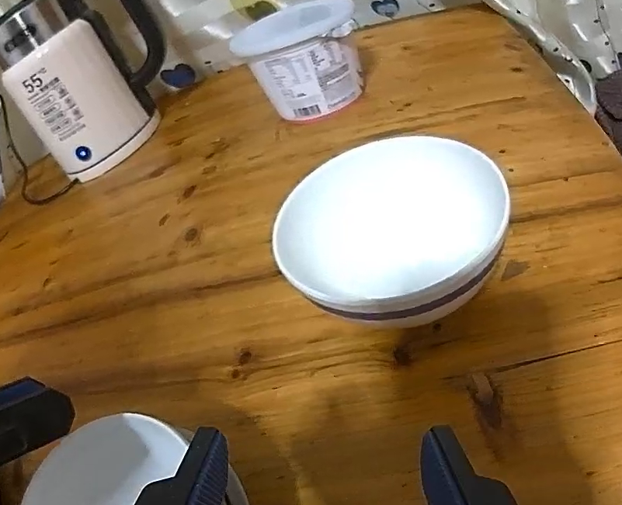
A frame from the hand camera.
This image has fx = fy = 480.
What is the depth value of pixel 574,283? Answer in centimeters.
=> ~22.1 centimeters
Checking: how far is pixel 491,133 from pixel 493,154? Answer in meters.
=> ~0.027 meters
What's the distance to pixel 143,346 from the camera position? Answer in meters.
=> ~0.302 meters
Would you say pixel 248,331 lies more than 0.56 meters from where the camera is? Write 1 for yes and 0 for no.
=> 0
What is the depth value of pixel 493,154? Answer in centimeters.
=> ~31.2 centimeters
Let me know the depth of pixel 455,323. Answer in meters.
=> ~0.232 meters
